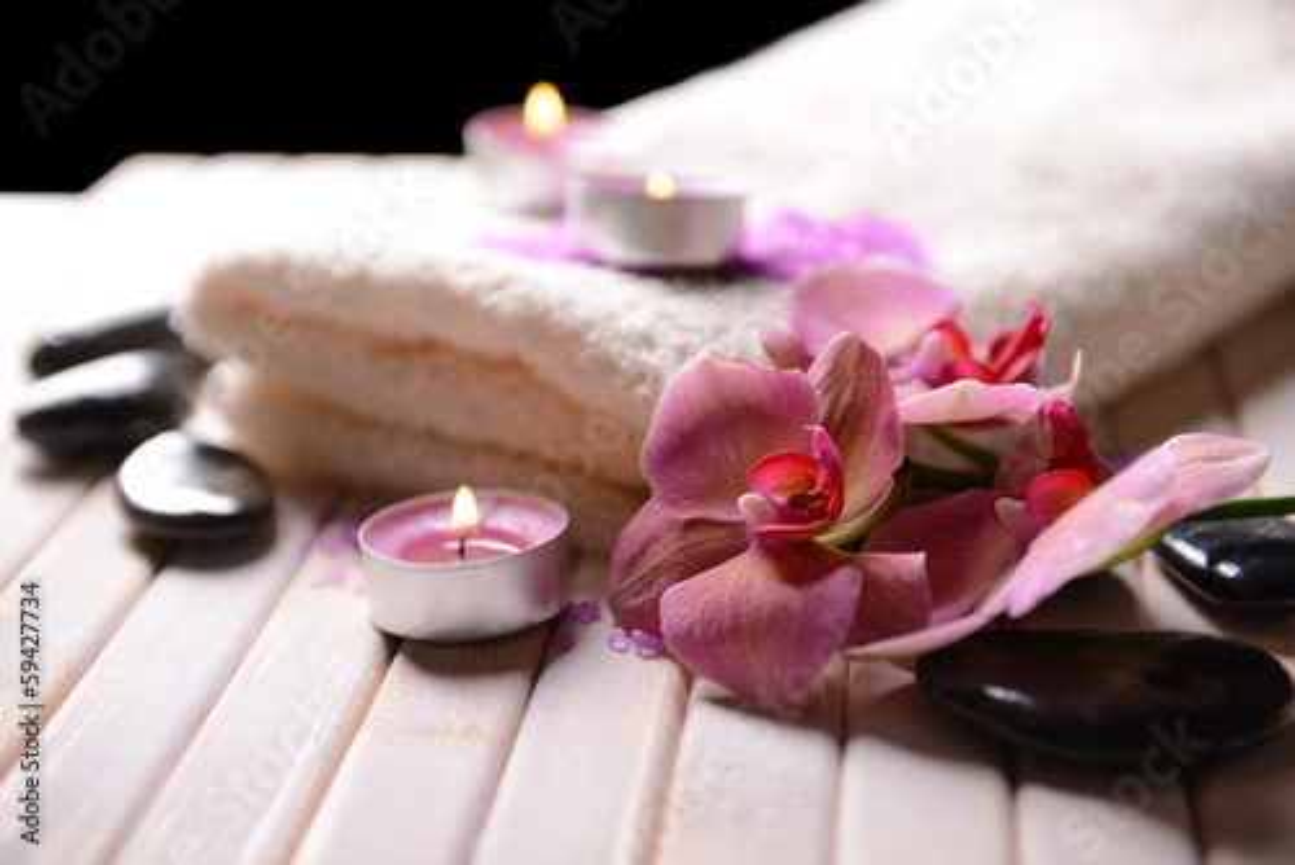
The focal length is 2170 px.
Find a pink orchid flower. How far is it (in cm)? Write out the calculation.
Location: (1047, 524)
Edges: (845, 653), (1244, 441)
Size in the image = √((1244 - 845)² + (653 - 441)²) = 452 px
Physical size ≈ 8.0 cm
Distance = focal length · physical size / size in the image = 2170 · 8.0 / 452 = 38.4 cm
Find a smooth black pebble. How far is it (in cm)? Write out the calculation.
Location: (107, 402)
Edges: (19, 426), (190, 381)
Size in the image = √((190 - 19)² + (426 - 381)²) = 177 px
Physical size ≈ 4.0 cm
Distance = focal length · physical size / size in the image = 2170 · 4.0 / 177 = 49.0 cm
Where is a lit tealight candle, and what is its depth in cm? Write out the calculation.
Location: (464, 563)
Edges: (366, 576), (565, 552)
Size in the image = √((565 - 366)² + (576 - 552)²) = 200 px
Physical size ≈ 3.8 cm
Distance = focal length · physical size / size in the image = 2170 · 3.8 / 200 = 41.2 cm
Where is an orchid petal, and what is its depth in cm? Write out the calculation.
Location: (762, 617)
Edges: (669, 643), (858, 591)
Size in the image = √((858 - 669)² + (643 - 591)²) = 196 px
Physical size ≈ 3.4 cm
Distance = focal length · physical size / size in the image = 2170 · 3.4 / 196 = 37.6 cm
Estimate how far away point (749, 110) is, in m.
0.604
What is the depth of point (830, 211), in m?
0.534
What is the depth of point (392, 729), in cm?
38.5
